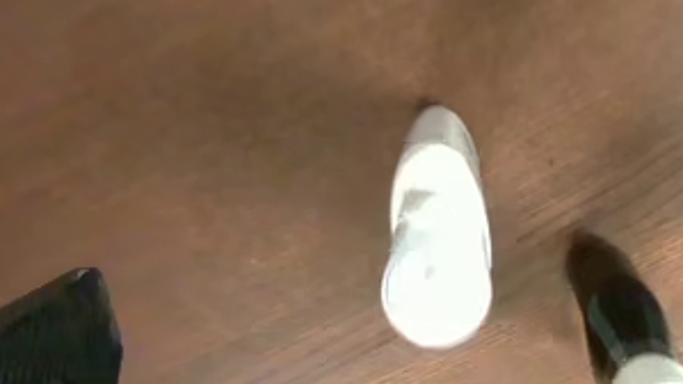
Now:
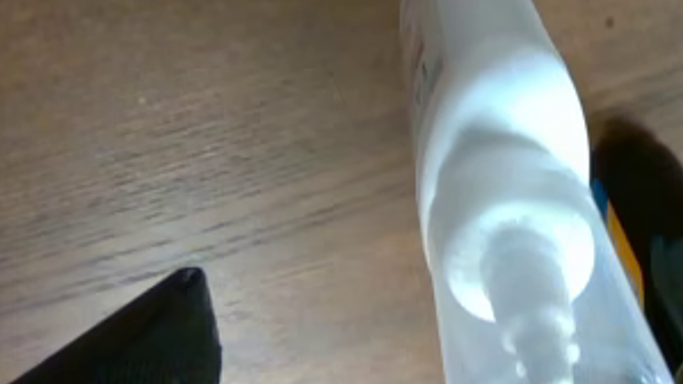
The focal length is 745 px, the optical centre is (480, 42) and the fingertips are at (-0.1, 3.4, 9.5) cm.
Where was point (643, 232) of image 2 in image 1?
[586, 299]
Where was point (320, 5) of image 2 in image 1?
[361, 180]
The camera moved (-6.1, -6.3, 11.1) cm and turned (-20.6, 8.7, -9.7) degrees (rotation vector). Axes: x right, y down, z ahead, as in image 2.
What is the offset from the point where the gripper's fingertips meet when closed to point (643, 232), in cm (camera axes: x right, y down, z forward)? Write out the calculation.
In image 1: (586, 299)
Lens distortion: small
Without the rotation = (586, 299) rotated by (20.6, -8.7, 9.7) degrees = (449, 25)
Parallax in y = 25 − 232 = -207 px
Pixels from centre = 25 − 42 = -17 px
Depth = (focal length × move down − pixels from centre × move ahead) ÷ parallax = (745 × (-6.3) − (-17) × 11.1) ÷ (-207) = (-4693.5 − (-188.7)) ÷ (-207) = -4504.8 ÷ (-207) = 21.8 cm
Right of the camera = (x − centre x) × depth ÷ focal length = (643 − 480) × 21.8 ÷ 745 = 4.8 cm
Down from the camera = (y − centre y) × depth ÷ focal length = (232 − 42) × 21.8 ÷ 745 = 5.6 cm
From the fingertips = (right, down, depth) − fingertips = (4.8, 5.6, 21.8) − (-0.1, 3.4, 9.5) = (4.9, 2.2, 12.3) cm
Is that point where the fingertips would close? no
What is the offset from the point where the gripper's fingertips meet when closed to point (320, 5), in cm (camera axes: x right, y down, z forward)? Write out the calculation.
In image 1: (361, 180)
Lens distortion: small
Without the rotation = (361, 180) rotated by (20.6, -8.7, 9.7) degrees = (240, -123)
Parallax in y = -123 − 5 = -128 px
Pixels from centre = -123 − 42 = -165 px
Depth = (focal length × move down − pixels from centre × move ahead) ÷ parallax = (745 × (-6.3) − (-165) × 11.1) ÷ (-128) = (-4693.5 − (-1831.5)) ÷ (-128) = -2862 ÷ (-128) = 22.4 cm
Right of the camera = (x − centre x) × depth ÷ focal length = (320 − 480) × 22.4 ÷ 745 = -4.8 cm
Down from the camera = (y − centre y) × depth ÷ focal length = (5 − 42) × 22.4 ÷ 745 = -1.1 cm
From the fingertips = (right, down, depth) − fingertips = (-4.8, -1.1, 22.4) − (-0.1, 3.4, 9.5) = (-4.7, -4.5, 12.9) cm
Is that point where the fingertips would close? no
